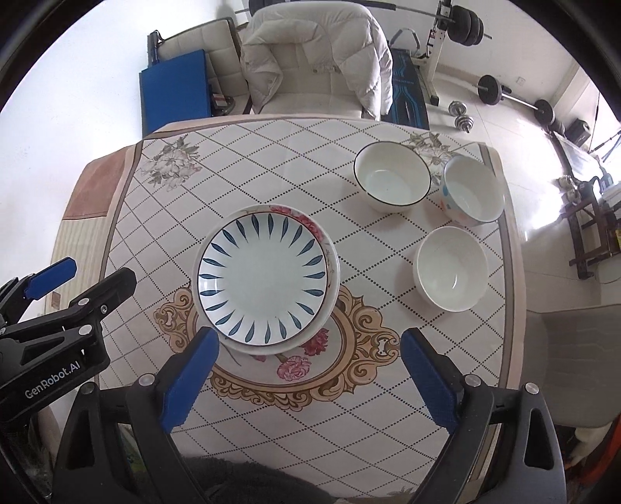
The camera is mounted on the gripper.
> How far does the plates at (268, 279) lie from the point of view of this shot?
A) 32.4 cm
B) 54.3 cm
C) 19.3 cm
A
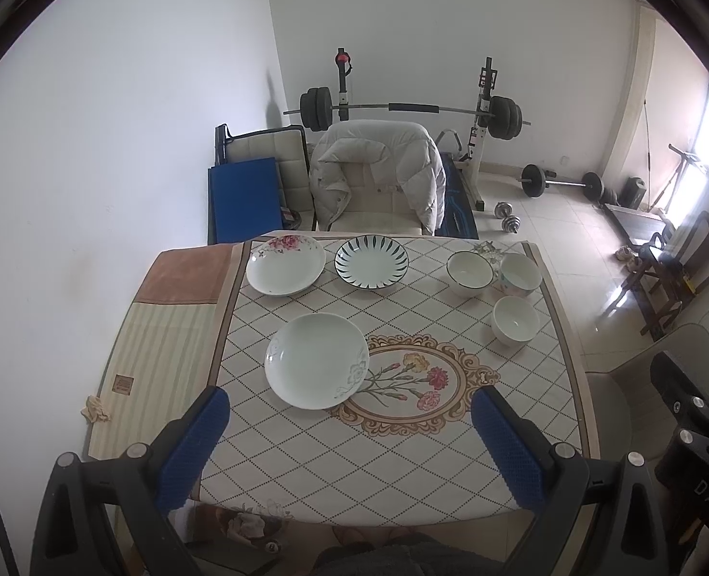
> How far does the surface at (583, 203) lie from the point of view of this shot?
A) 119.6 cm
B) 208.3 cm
B
